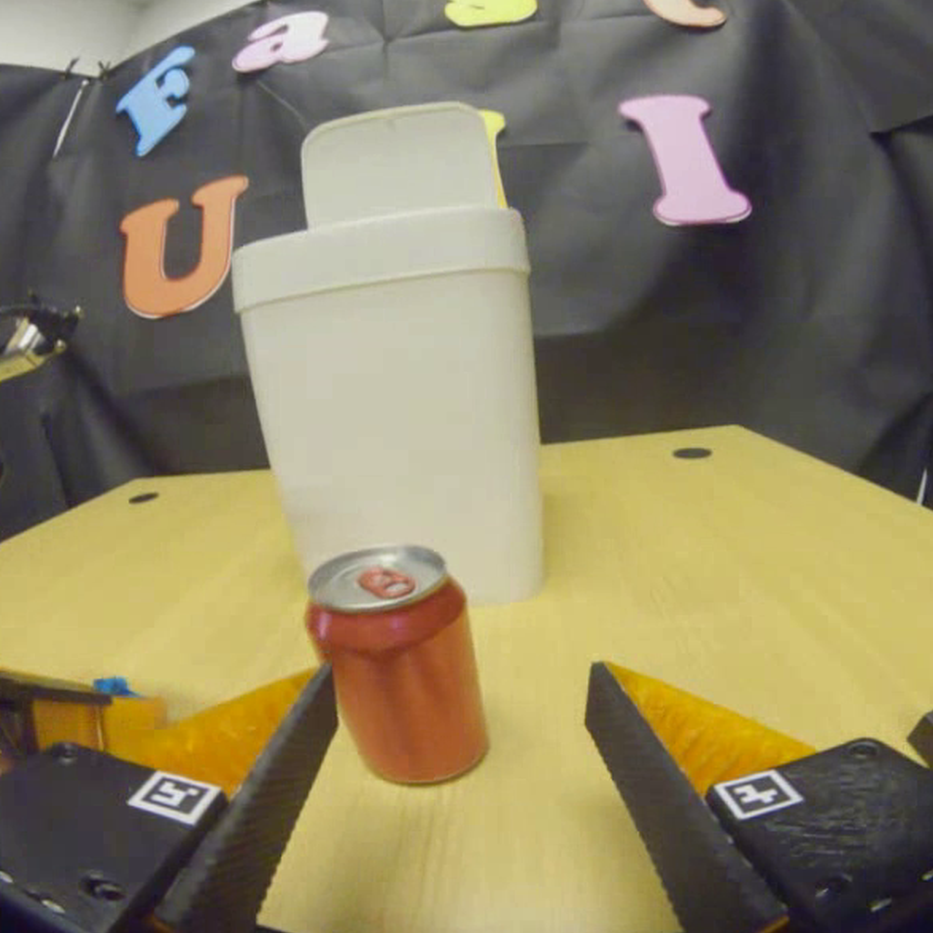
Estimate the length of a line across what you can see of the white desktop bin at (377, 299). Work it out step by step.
Actual size ≈ 18.1 cm
Edges: (261, 420), (535, 401)
Apparent size = √((535 - 261)² + (420 - 401)²) = 275 px
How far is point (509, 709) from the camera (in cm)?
23.1
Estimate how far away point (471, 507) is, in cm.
33.1
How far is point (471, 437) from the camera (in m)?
0.315
